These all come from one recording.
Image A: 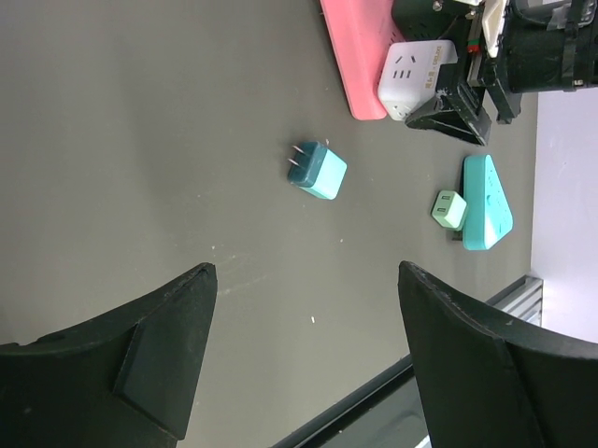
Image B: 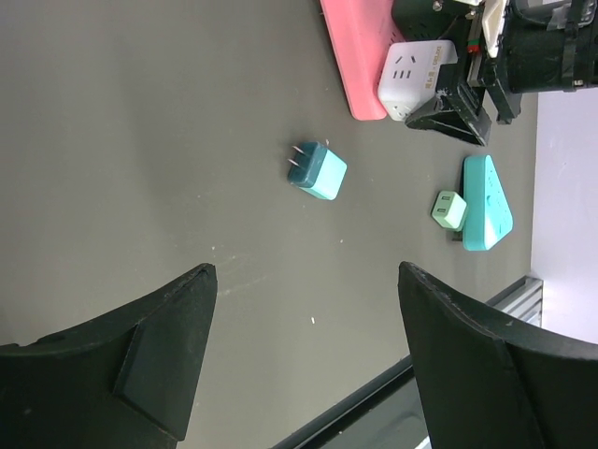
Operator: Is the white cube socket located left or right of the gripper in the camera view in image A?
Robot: right
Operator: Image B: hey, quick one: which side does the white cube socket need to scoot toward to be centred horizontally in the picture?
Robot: left
